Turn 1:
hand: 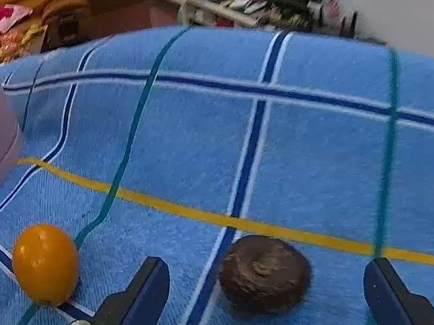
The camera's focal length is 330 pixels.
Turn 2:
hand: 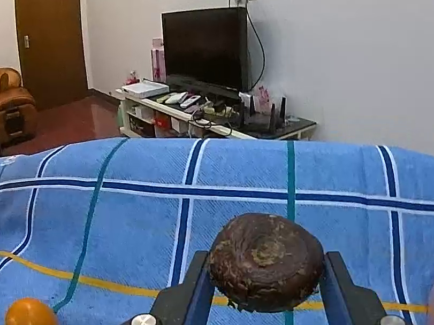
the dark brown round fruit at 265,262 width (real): 0.039 meters
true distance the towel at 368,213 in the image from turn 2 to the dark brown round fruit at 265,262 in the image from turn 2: 0.148 meters
